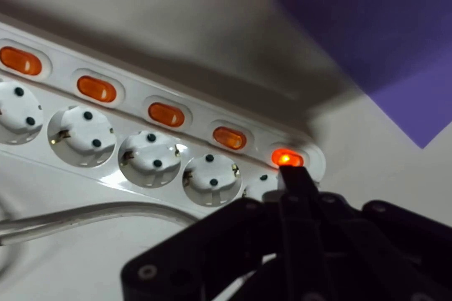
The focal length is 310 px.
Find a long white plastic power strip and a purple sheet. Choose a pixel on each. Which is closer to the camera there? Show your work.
Long white plastic power strip: pixel (67, 65), depth ≈ 17.6 cm
Purple sheet: pixel (418, 49), depth ≈ 22.2 cm
Depths: 17.6 < 22.2
Answer: long white plastic power strip
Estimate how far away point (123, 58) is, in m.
0.21
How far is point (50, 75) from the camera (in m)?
0.18
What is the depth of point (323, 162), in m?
0.21
